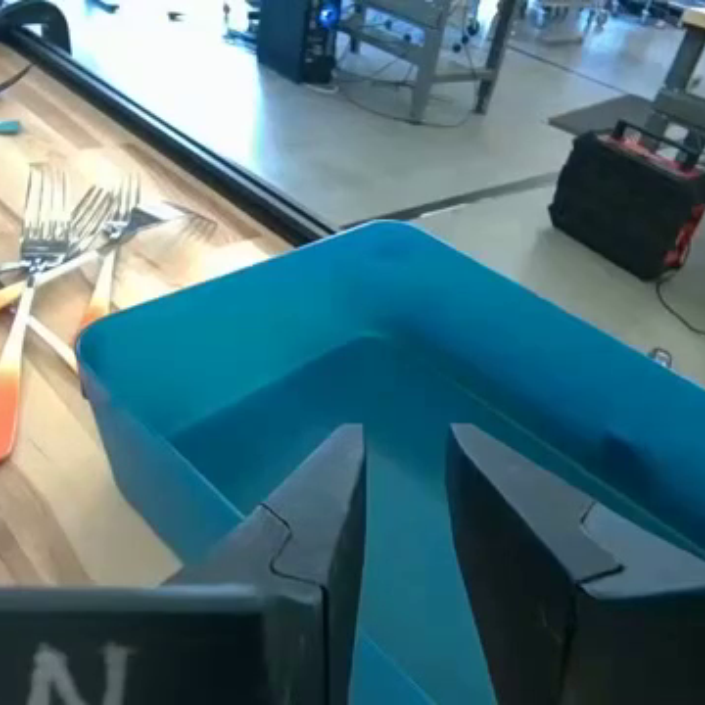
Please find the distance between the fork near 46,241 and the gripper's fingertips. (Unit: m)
About 0.348 m straight-line.
